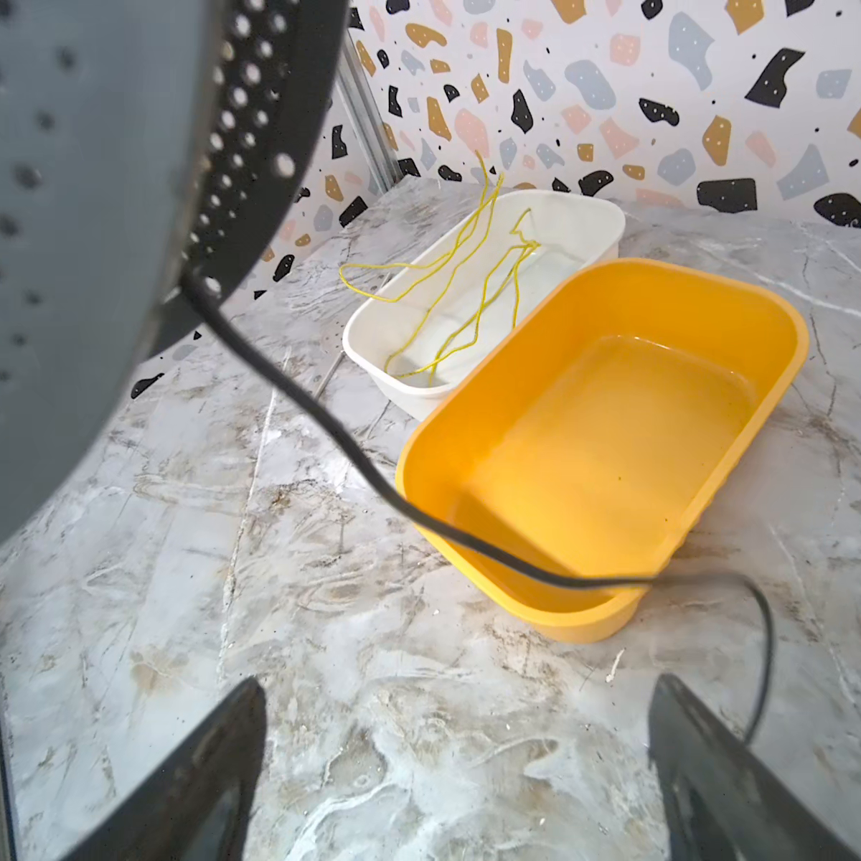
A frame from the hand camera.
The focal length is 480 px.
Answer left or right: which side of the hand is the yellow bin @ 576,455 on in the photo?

Right.

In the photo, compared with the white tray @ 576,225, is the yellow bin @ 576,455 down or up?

Down.

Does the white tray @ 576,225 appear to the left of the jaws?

No.

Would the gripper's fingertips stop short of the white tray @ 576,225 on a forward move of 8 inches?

Yes.

